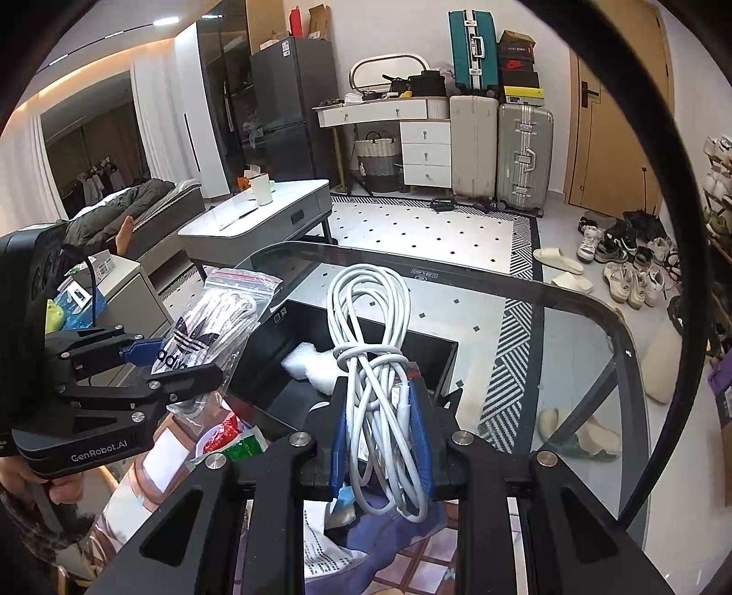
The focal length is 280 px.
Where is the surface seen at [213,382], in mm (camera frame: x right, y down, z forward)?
(-102, 41, 148)

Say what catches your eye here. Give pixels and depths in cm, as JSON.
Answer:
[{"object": "box", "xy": [435, 361], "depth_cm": 24.4}]

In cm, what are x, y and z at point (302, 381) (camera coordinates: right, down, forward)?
(-8.2, 6.7, 28.2)

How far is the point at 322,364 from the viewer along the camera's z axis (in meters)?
0.25

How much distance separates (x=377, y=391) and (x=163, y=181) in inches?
80.96

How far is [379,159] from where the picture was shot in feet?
5.90

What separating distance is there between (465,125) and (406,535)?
1.85 m

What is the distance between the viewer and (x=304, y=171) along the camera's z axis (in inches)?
78.55

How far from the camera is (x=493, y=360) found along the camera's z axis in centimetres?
79.6

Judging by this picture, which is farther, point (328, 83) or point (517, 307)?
point (328, 83)

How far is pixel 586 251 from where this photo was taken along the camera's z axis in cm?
113.2

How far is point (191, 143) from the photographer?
7.244 feet

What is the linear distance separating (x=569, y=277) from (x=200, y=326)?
3.980 feet

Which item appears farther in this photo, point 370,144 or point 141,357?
point 370,144

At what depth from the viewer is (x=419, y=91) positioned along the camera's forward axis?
1352mm

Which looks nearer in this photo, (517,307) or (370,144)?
(517,307)

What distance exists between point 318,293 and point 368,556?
1.02m

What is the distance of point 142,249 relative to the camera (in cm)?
119.9
